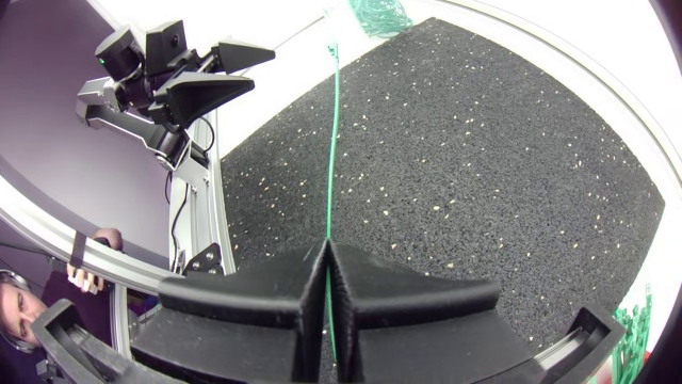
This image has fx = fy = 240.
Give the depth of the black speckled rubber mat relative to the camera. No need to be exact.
10 in

